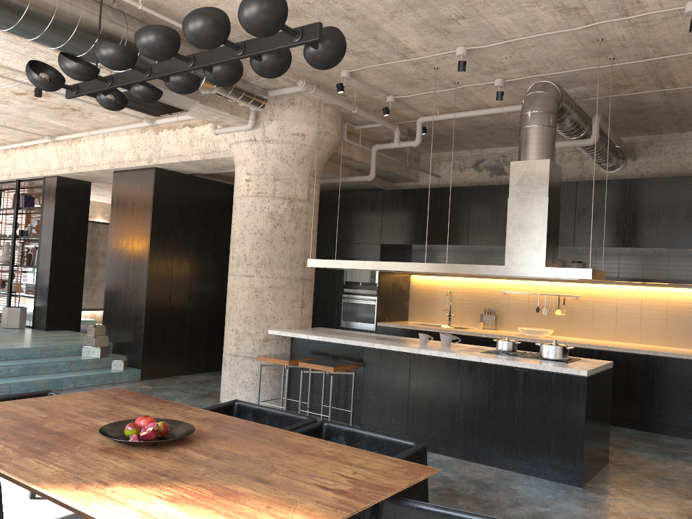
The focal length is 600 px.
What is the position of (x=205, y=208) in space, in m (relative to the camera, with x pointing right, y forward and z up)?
(-2.18, 9.28, 0.79)

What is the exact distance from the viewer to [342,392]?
6653 mm

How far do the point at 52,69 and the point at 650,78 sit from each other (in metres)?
5.53

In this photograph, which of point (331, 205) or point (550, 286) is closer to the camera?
point (550, 286)

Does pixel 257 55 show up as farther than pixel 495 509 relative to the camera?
No

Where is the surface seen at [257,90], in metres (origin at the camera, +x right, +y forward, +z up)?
(-0.90, 6.12, 1.72)

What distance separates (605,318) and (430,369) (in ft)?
12.7

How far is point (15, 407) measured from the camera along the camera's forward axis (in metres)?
3.31

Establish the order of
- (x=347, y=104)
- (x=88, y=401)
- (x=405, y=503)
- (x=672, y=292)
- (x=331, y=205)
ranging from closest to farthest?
(x=405, y=503) < (x=88, y=401) < (x=347, y=104) < (x=672, y=292) < (x=331, y=205)

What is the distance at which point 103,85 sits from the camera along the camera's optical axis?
317 cm

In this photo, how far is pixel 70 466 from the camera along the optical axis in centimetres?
239

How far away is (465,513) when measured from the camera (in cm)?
224

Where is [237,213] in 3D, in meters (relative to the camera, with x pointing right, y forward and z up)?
(-1.32, 7.28, 0.55)

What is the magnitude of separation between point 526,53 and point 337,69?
192cm

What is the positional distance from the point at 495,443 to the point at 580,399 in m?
0.87

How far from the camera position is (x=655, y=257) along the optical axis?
26.4ft

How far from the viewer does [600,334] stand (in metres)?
8.36

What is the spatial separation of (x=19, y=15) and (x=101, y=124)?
4942mm

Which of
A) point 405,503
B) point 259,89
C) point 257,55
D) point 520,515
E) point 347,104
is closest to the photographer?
point 405,503

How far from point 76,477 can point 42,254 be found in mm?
8768

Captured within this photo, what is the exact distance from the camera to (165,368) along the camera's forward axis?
875 centimetres

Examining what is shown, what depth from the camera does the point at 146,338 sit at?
8458mm

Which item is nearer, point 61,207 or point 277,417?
point 277,417
